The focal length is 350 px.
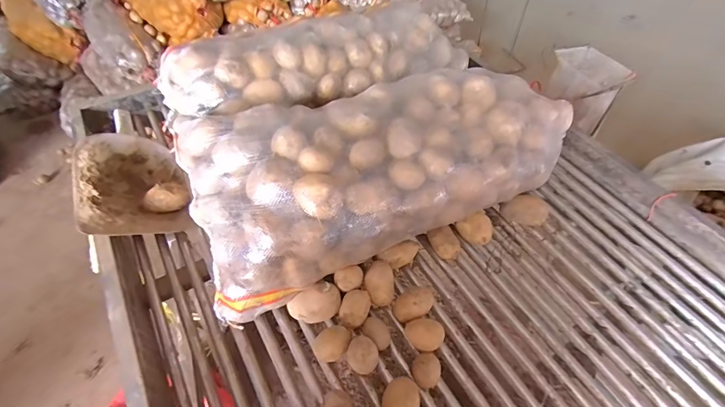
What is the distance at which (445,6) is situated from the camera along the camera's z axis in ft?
7.567

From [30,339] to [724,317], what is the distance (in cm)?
215.6

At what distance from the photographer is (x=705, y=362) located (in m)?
0.579

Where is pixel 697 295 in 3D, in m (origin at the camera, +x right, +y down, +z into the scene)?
(0.608, 0.168, 0.640)

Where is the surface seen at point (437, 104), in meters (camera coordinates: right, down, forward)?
(0.128, -0.171, 0.606)

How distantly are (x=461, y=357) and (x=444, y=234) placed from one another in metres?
0.210

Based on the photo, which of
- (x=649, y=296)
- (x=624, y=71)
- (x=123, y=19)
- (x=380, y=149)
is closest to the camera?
(x=380, y=149)

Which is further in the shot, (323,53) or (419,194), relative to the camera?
(323,53)

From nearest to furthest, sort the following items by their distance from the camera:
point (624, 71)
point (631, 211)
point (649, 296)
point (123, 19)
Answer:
1. point (649, 296)
2. point (631, 211)
3. point (624, 71)
4. point (123, 19)

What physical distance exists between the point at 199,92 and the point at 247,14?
170.9 cm

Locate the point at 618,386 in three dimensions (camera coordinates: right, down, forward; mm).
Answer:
(405, 290, 557)

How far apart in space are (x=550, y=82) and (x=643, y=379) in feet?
4.408

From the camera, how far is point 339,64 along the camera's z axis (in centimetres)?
70.4

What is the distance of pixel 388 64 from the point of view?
2.415 ft

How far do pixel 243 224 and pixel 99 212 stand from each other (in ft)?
1.071

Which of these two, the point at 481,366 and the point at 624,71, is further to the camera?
the point at 624,71

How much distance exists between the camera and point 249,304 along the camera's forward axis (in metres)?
0.535

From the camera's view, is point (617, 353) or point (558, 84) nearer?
point (617, 353)

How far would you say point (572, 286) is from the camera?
2.148 feet

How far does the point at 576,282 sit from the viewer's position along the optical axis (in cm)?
65.8

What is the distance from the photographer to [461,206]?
0.603 m

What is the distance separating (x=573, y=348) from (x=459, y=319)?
0.193 meters

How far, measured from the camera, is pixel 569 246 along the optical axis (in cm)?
69.3
